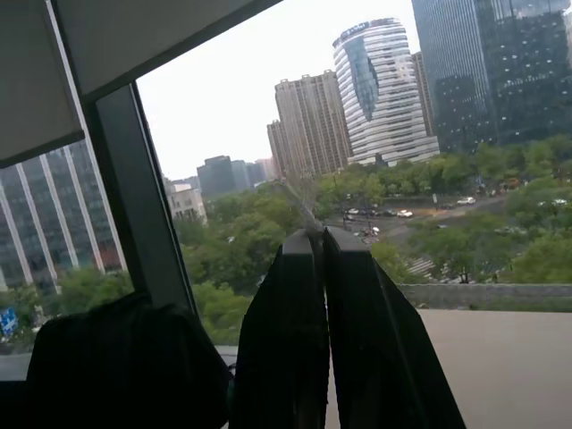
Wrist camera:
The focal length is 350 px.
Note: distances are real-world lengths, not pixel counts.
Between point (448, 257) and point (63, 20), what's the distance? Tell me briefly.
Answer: Going straight from point (448, 257) to point (63, 20) covers 1.228 metres.
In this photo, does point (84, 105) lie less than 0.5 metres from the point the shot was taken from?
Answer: no
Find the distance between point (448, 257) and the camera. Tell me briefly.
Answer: Point (448, 257) is at a depth of 0.945 metres.
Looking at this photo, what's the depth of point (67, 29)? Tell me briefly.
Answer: Point (67, 29) appears at a camera distance of 0.955 metres.
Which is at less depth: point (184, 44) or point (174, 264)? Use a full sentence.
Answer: Of point (184, 44) and point (174, 264), nearest the camera position is point (184, 44).
